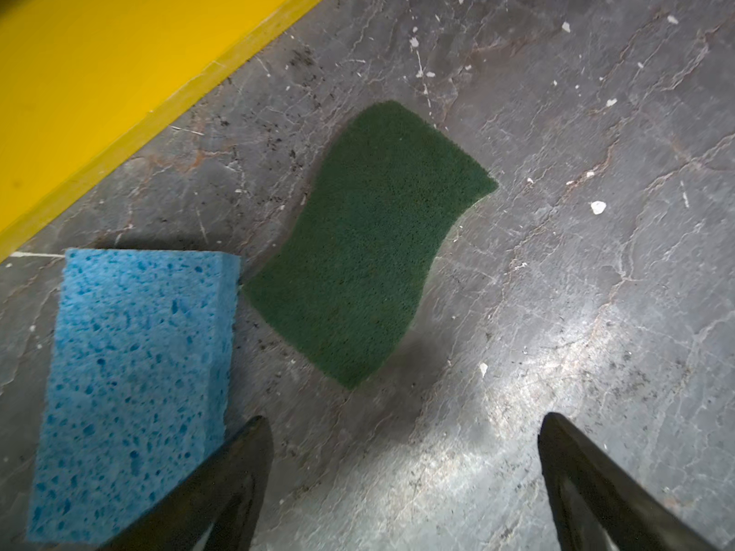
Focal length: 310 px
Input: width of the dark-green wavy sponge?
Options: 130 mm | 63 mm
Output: 63 mm
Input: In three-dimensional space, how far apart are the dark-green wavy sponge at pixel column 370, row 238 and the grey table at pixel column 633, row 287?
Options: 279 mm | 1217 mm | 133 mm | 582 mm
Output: 133 mm
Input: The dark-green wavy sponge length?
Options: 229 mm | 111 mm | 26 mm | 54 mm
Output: 111 mm
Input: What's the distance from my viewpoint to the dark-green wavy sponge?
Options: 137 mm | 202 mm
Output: 137 mm
